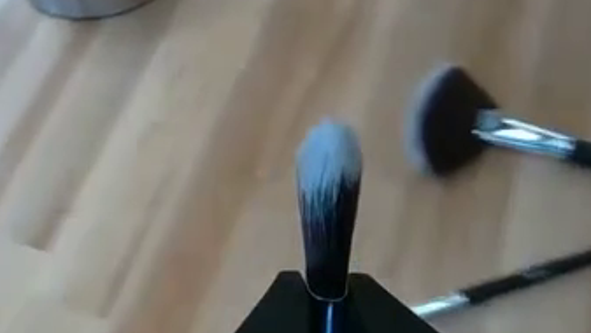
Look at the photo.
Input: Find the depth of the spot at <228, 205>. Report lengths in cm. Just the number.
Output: 29.5
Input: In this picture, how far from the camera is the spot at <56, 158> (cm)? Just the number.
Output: 31.9
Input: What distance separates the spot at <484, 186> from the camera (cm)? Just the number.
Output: 28.9
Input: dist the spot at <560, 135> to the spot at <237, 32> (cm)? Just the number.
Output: 19.1
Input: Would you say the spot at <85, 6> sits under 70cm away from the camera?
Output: Yes
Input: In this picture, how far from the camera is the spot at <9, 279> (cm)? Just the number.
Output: 28.5
